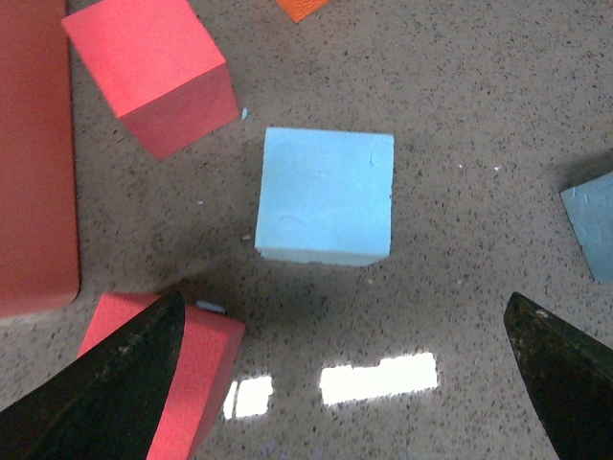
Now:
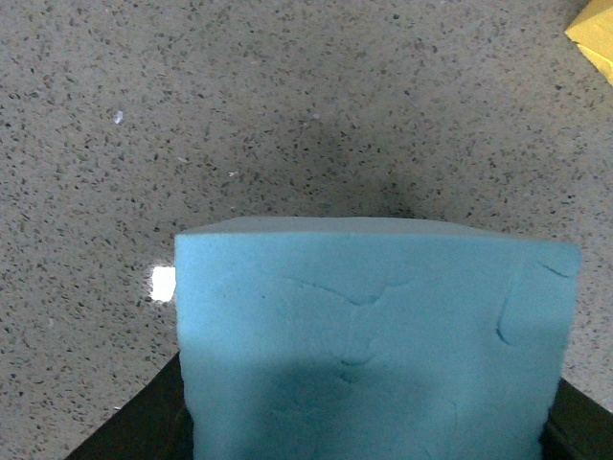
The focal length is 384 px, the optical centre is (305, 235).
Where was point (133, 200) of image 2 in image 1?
[438, 202]
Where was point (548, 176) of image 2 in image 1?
out of view
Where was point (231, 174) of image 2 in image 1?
[496, 168]
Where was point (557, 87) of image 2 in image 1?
out of view
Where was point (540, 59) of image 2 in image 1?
out of view
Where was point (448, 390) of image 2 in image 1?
moved
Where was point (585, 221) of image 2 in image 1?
out of view
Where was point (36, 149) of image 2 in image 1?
hidden
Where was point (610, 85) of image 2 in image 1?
out of view
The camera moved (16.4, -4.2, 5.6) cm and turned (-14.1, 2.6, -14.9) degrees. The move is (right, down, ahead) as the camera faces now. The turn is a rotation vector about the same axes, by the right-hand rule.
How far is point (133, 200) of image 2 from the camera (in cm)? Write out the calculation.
In image 1: (438, 202)
Lens distortion: small
Without the rotation = (438, 202) rotated by (14.1, -2.6, 14.9) degrees = (440, 140)
Disparity in x = 440 - 133 = 307 px
Pixels from centre = 440 - 305 = 135 px
Depth = (focal length · move right - pixels from centre · move ahead) / disparity = (384 · 16.4 - 135 · 5.6) / 307 = (6297.6 - 756) / 307 = 5541.6 / 307 = 18.1 cm
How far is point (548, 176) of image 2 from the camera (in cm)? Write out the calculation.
In image 1: out of view, so can't triangulate
Depth ≈ 19.9 cm
